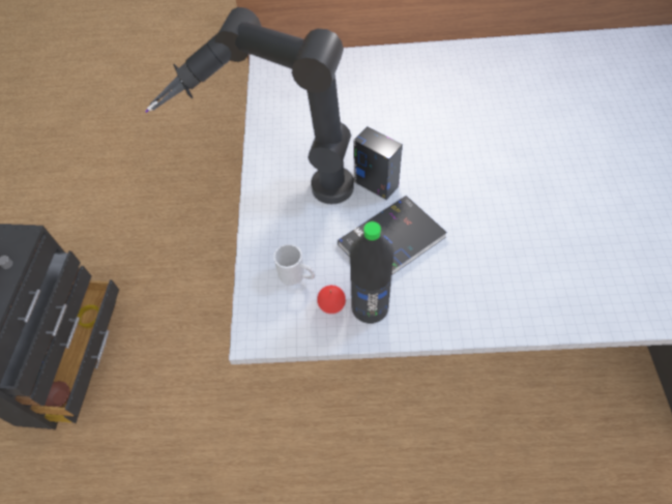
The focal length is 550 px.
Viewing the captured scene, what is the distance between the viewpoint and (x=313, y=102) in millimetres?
1204

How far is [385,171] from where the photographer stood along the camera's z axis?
1.364m

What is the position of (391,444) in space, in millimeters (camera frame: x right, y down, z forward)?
(205, 707, 2017)

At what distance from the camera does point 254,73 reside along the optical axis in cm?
175.6

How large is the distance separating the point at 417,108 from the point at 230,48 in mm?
588

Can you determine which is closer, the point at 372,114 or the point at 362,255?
the point at 362,255

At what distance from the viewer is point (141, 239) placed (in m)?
2.574

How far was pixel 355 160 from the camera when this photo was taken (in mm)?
1414

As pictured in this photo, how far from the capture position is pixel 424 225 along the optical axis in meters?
1.379

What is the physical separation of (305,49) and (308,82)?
0.064m

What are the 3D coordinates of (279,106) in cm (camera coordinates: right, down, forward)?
(-17.2, -44.1, 166.9)

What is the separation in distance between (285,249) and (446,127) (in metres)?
0.626

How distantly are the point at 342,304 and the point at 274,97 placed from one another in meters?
0.769

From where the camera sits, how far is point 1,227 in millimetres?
1966

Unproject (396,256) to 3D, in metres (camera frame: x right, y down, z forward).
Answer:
(0.144, 0.010, 1.331)

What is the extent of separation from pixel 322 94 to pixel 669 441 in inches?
70.03

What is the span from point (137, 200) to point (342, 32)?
4.754 ft

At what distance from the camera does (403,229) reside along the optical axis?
1.374 meters

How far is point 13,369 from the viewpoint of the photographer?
1.877 metres
